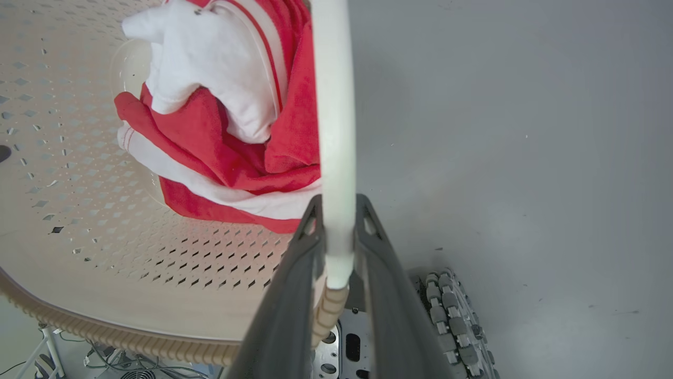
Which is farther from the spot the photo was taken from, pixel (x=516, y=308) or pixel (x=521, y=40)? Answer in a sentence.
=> The more distant is pixel (x=516, y=308).
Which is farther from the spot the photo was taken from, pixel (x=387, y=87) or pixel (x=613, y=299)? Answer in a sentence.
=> The more distant is pixel (x=613, y=299).
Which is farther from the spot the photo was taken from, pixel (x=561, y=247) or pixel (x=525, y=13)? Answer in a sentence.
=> The more distant is pixel (x=561, y=247).
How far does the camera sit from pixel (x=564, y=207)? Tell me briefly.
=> Roughly 46.8 cm from the viewpoint.
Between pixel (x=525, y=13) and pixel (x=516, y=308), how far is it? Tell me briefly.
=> Close to 57.9 cm.
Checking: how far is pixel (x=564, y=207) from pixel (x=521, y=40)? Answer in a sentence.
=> That's roughly 31.1 cm.
